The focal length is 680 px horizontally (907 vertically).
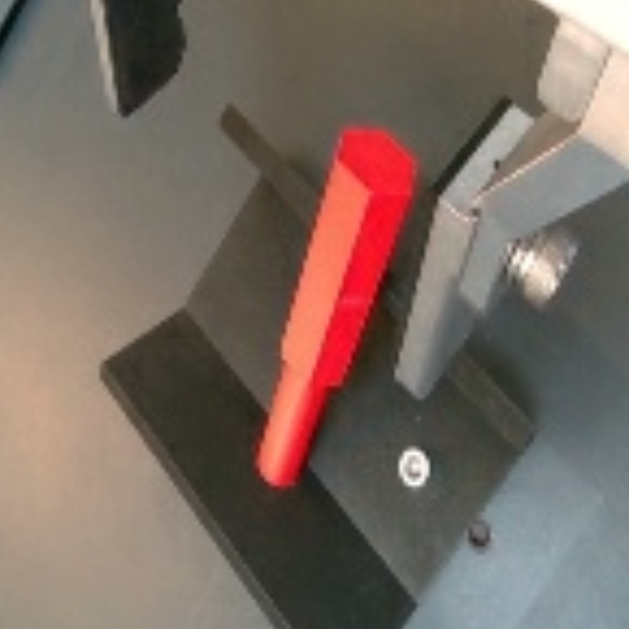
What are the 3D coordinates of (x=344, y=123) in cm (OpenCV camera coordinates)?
(1.1, -5.4, 26.1)

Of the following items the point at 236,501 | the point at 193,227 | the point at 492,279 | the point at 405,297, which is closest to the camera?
the point at 492,279

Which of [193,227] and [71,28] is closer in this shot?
[193,227]

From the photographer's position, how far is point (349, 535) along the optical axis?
0.23m

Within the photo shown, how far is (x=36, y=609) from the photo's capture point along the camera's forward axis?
278 mm

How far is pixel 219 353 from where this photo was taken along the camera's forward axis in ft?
0.85

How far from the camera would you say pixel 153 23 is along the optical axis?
0.16 meters

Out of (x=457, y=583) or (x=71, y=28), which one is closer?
(x=457, y=583)

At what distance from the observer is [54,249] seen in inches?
11.62

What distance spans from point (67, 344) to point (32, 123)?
0.08 metres

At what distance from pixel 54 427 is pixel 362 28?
0.586ft

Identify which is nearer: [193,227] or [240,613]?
[240,613]

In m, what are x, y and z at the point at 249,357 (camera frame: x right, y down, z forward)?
(-0.025, 0.012, 0.255)

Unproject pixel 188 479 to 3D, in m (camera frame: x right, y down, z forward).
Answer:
(-0.042, 0.042, 0.223)

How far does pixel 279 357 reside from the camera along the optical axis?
0.823ft

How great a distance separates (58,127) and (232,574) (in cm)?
17.0

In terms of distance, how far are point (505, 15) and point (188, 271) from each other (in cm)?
13.7

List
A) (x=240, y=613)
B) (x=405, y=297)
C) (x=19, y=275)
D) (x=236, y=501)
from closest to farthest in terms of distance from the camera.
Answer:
1. (x=405, y=297)
2. (x=236, y=501)
3. (x=240, y=613)
4. (x=19, y=275)

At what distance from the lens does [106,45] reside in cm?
14.9

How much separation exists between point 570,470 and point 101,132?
0.698 ft

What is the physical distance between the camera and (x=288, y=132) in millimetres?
268

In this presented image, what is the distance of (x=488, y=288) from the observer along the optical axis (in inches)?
4.19

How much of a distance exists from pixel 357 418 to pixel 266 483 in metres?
0.04
